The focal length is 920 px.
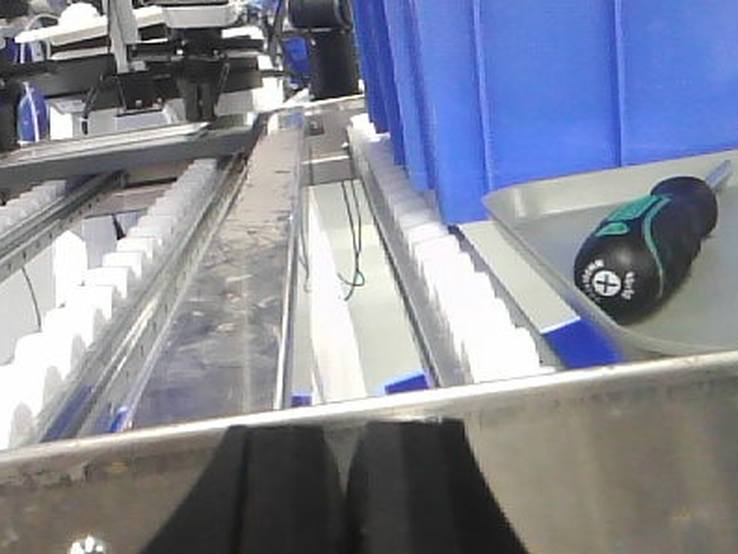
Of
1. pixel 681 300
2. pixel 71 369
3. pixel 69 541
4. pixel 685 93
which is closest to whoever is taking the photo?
pixel 69 541

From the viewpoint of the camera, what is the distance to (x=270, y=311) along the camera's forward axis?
289mm

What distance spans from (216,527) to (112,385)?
287 mm

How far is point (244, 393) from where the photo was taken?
23.2 cm

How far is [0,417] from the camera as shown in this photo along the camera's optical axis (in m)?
0.303

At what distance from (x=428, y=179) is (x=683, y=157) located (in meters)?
0.127

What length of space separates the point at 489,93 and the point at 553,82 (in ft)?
0.101

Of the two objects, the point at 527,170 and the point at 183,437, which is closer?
the point at 183,437

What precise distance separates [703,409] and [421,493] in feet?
0.379

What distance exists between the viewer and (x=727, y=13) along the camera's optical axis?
17.32 inches

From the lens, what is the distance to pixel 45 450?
175mm

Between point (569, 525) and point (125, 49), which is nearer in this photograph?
point (569, 525)

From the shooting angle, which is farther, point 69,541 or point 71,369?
point 71,369

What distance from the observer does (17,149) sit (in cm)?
102.5

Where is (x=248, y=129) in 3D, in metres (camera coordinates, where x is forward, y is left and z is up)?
(0.943, 0.125, 0.154)

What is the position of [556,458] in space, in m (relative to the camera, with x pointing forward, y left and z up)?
(0.191, -0.039, -0.037)

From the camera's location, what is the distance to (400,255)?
0.457 metres

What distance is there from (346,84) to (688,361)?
119.8cm

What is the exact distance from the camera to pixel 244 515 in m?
0.092

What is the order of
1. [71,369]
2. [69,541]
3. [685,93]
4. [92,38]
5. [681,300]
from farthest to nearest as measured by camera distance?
1. [92,38]
2. [685,93]
3. [71,369]
4. [681,300]
5. [69,541]

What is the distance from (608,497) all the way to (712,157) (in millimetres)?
304

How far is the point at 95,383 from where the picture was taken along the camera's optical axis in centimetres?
37.2

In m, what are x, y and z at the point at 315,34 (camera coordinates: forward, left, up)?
(1.296, 0.077, 0.346)
